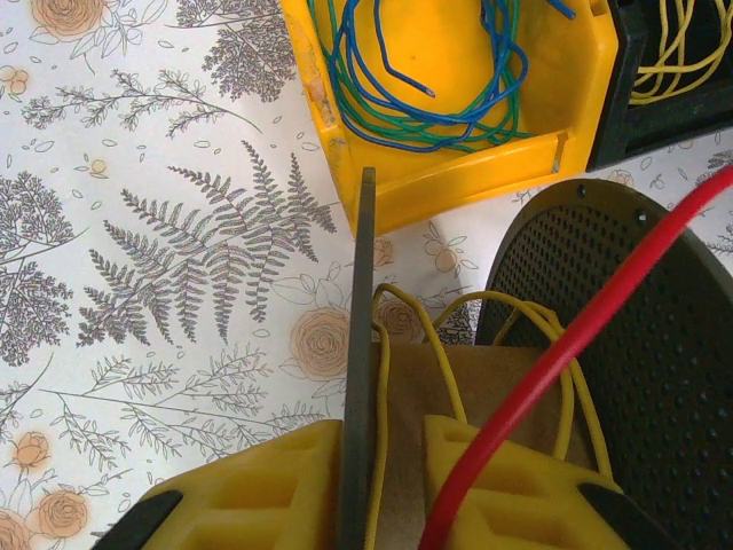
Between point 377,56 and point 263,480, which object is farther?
point 377,56

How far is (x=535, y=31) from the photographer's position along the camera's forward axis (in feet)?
0.68

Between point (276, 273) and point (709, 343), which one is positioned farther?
point (276, 273)

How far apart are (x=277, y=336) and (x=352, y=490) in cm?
18.8

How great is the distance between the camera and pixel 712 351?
0.308ft

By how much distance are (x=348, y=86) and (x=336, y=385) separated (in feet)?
0.52

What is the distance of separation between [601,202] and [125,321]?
0.788 ft

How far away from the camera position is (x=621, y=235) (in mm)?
115

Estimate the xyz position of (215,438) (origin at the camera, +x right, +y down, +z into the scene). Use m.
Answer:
(-0.086, 0.091, 0.248)

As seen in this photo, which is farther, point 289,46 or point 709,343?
point 289,46

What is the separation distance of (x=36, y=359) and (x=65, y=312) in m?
0.03

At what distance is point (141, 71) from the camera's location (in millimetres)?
247

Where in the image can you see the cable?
[574, 345]

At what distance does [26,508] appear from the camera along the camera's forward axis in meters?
0.25

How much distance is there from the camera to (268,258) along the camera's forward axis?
0.813 feet

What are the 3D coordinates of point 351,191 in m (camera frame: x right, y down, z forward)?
(-0.008, -0.036, 0.193)

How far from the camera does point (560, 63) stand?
0.20 metres

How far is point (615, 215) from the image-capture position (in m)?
0.12
